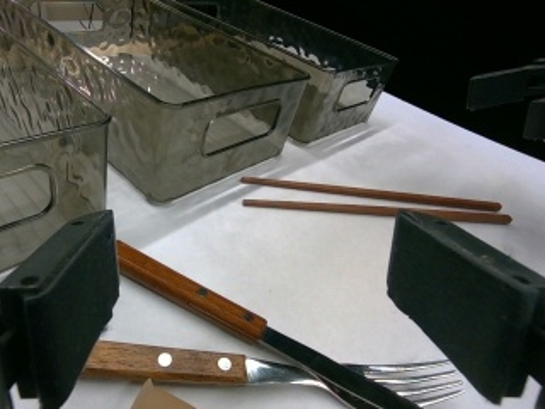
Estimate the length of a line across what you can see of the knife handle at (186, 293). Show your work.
Real span ≈ 1.4 cm
Edges: (180, 306), (193, 282)
Span in pixels = √((193 - 180)² + (306 - 282)²) = 27 px
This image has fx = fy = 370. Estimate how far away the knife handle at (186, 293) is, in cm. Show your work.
Distance from the camera = focal length · real span / span in pixels = 370 · 1.4 / 27 = 19.2 cm
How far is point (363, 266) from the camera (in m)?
0.253
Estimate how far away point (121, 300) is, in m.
0.195
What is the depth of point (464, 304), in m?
0.074
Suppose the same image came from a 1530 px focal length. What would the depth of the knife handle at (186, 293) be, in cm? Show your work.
Distance from the camera = focal length · real span / span in pixels = 1530 · 1.4 / 27 = 79.3 cm
